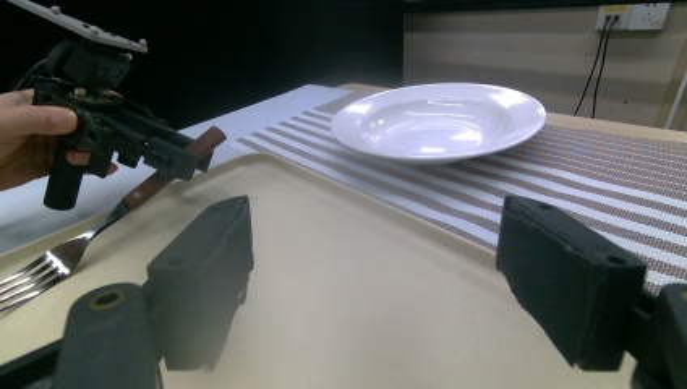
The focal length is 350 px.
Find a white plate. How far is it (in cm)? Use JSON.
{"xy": [439, 123], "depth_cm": 40.6}
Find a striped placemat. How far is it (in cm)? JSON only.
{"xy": [610, 175], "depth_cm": 28.8}
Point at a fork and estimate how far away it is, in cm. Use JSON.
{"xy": [51, 269], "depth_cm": 26.3}
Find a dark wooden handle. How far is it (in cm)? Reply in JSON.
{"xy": [213, 136], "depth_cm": 30.9}
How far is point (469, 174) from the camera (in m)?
0.32
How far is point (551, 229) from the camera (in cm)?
6.9
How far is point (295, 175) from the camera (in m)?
0.35
